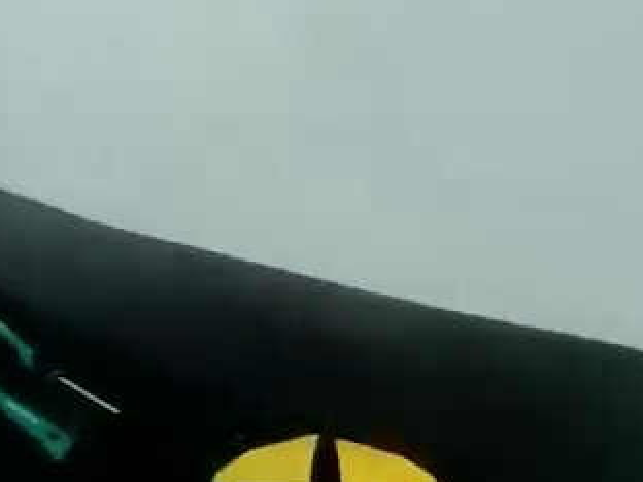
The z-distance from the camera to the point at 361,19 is 299 millimeters.
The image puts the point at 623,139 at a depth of 249 millimeters.
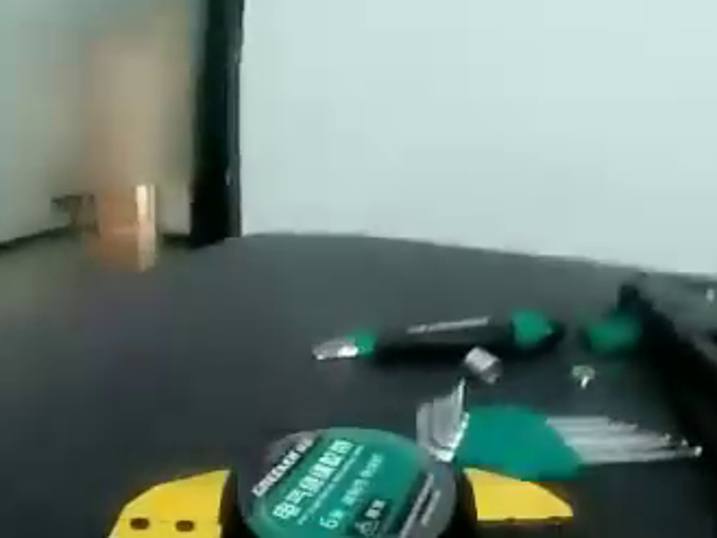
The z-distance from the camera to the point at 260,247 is 559 millimeters.
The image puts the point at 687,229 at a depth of 503 millimeters.
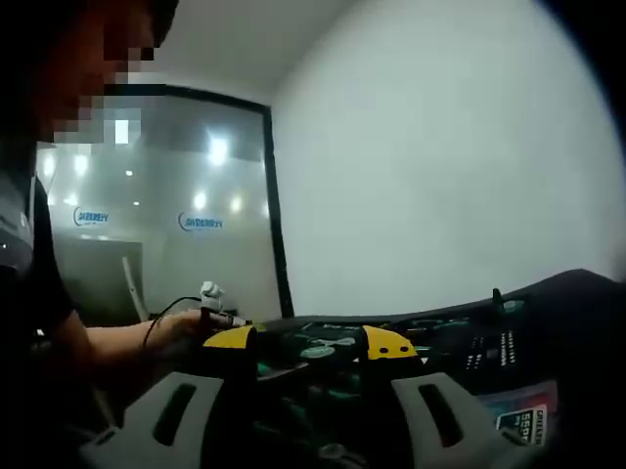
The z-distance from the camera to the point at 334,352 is 274 millimeters.
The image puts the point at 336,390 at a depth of 160 millimeters.
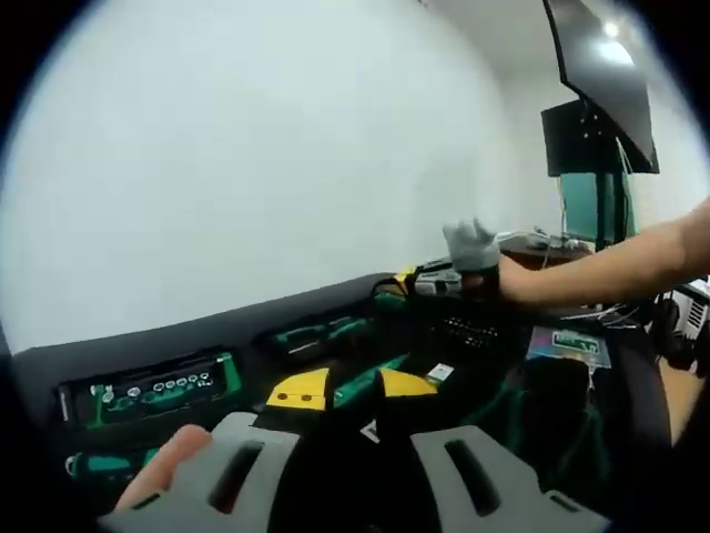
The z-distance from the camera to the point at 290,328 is 279 millimeters.
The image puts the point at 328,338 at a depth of 260 millimeters.
